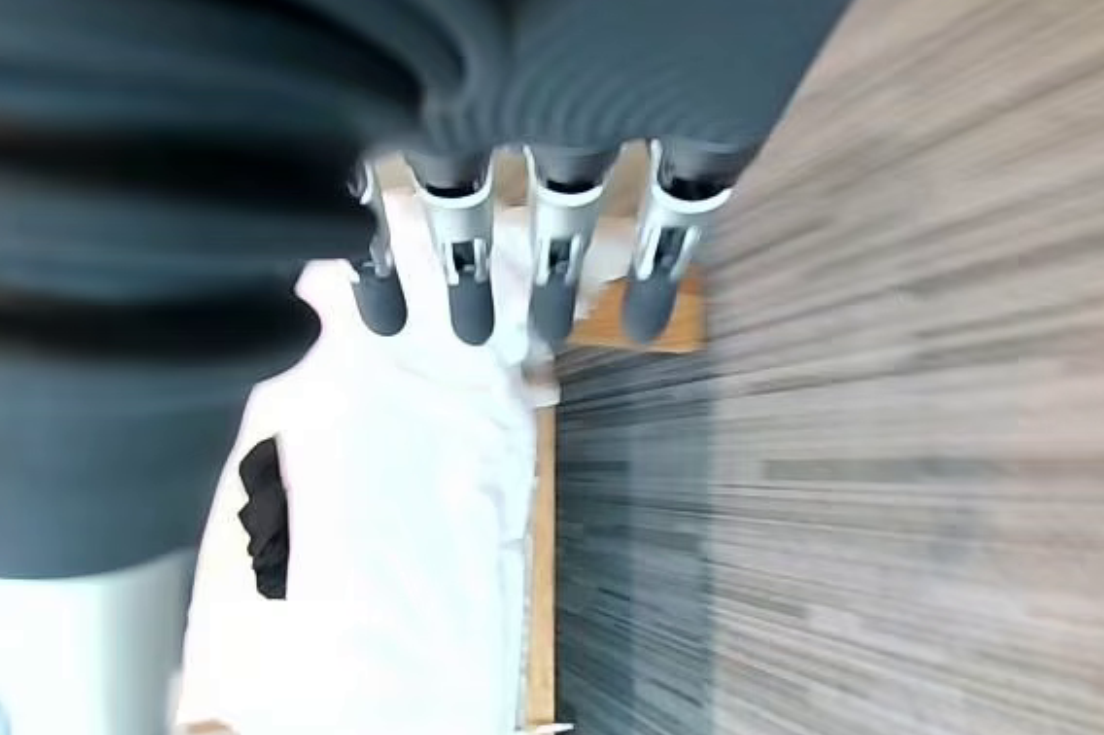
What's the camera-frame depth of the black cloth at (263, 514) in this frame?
around 99.1 centimeters
